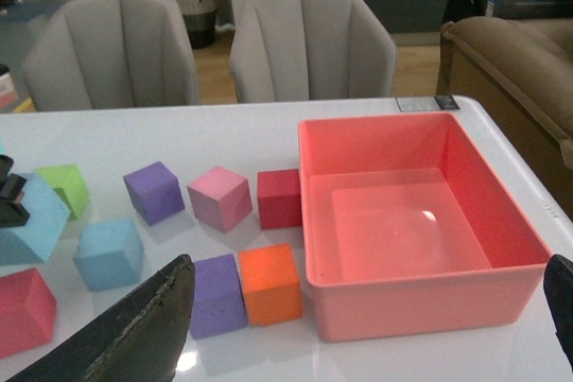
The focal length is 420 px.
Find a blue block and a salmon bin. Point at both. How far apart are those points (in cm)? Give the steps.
Blue block: pixel (108, 259), depth ≈ 47.9 cm
Salmon bin: pixel (420, 245), depth ≈ 56.4 cm
Gap in the image plane ≈ 37.3 cm
Depth gap = 56.4 - 47.9 = 8.5 cm
Distance = √(gap in the image plane² + depth gap²) = √(37.3² + 8.5²) = 38.3 cm
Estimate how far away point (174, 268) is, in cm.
9.0
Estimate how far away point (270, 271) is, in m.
0.449
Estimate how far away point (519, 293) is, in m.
0.419
